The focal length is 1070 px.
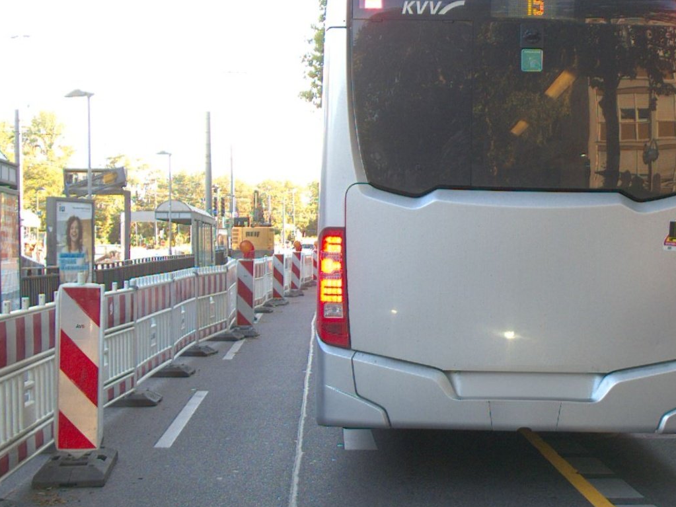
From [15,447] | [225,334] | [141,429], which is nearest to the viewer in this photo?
[15,447]

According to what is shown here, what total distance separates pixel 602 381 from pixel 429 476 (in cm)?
115

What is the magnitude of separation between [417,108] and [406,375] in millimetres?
1494

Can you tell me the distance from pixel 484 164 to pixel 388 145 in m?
0.58

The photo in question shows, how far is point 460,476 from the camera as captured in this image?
628 cm

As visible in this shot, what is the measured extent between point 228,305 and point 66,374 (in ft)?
31.3

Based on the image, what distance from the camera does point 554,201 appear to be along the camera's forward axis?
6.14 meters

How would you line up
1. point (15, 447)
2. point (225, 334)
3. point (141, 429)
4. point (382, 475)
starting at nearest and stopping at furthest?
point (382, 475) → point (15, 447) → point (141, 429) → point (225, 334)

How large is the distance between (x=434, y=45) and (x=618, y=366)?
2.10m

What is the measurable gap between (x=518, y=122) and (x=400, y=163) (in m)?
0.74

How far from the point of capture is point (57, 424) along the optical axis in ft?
22.9

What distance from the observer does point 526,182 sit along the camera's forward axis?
6194 millimetres

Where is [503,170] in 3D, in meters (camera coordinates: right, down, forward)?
(0.97, -0.47, 6.23)

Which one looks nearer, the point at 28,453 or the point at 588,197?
the point at 588,197

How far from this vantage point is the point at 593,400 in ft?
20.5

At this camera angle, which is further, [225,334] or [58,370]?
[225,334]

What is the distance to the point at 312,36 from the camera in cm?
4795

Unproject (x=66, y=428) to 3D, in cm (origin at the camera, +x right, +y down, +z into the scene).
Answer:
(-174, 107, 707)

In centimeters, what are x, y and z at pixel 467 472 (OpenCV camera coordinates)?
(76, 122, 623)

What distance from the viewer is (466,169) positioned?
6164mm

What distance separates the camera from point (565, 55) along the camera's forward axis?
615cm

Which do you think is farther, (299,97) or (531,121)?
(299,97)

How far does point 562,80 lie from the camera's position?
243 inches
